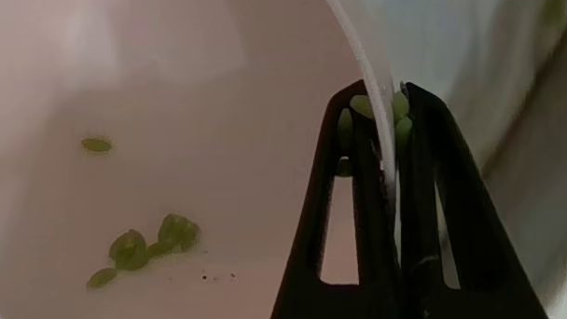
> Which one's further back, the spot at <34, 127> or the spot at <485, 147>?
spot at <485, 147>
